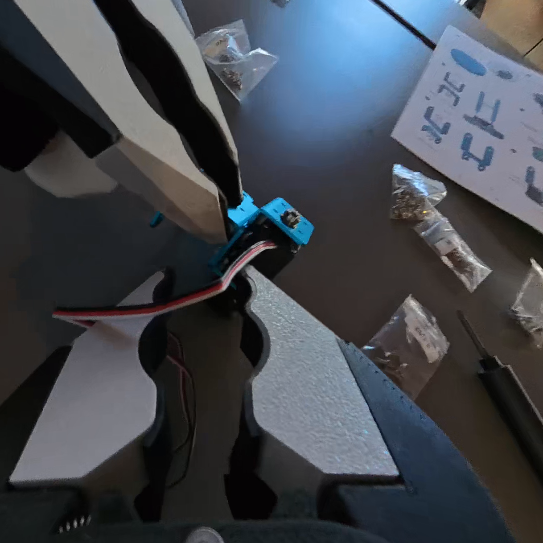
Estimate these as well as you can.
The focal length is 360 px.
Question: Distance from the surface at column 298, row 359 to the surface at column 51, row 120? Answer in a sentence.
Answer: Measured in 3D, the distance from the surface at column 51, row 120 to the surface at column 298, row 359 is 9.8 centimetres.

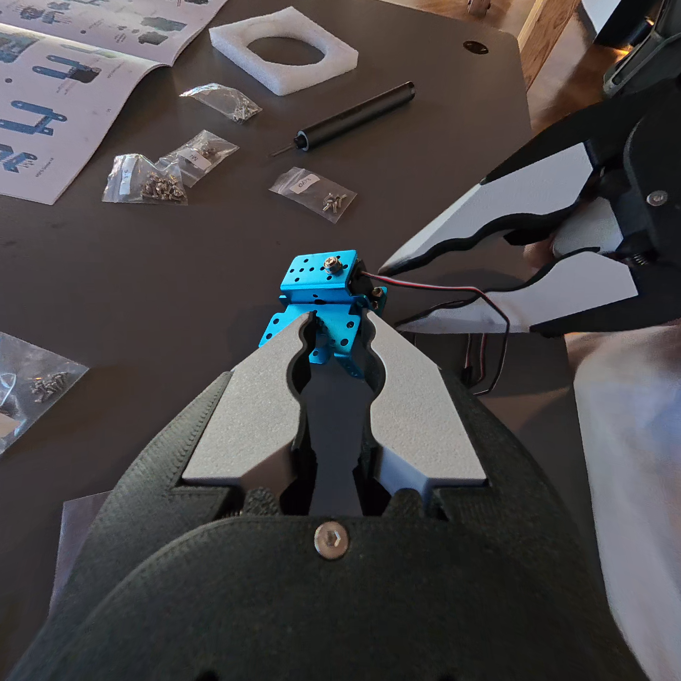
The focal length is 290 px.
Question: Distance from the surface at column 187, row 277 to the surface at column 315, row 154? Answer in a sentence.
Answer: Measured in 3D, the distance from the surface at column 315, row 154 to the surface at column 187, row 277 is 16.7 centimetres.

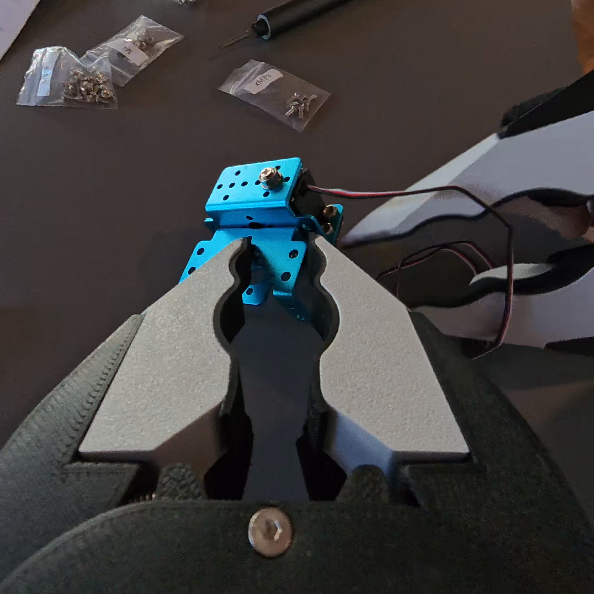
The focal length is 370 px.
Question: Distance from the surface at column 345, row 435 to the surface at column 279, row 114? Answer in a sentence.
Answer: Measured in 3D, the distance from the surface at column 279, row 114 to the surface at column 345, row 435 is 21.4 centimetres.

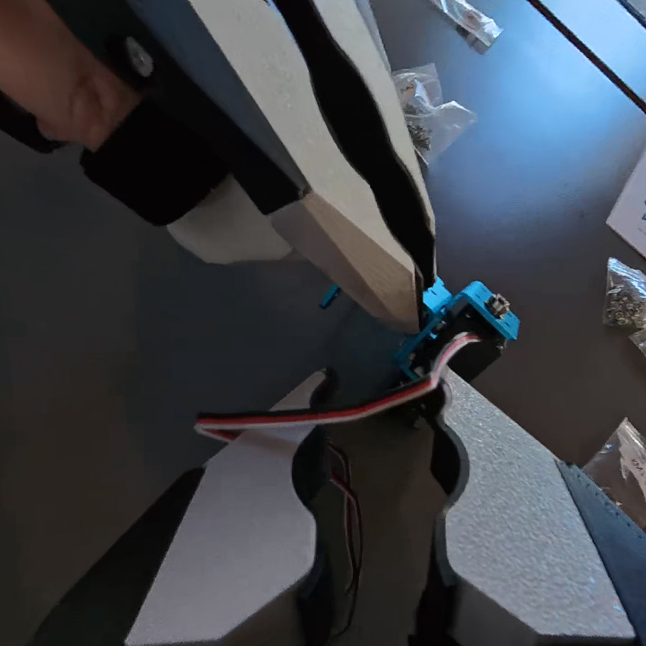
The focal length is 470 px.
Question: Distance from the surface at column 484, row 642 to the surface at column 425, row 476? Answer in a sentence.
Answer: Measured in 3D, the distance from the surface at column 425, row 476 to the surface at column 484, row 642 is 11.7 centimetres.

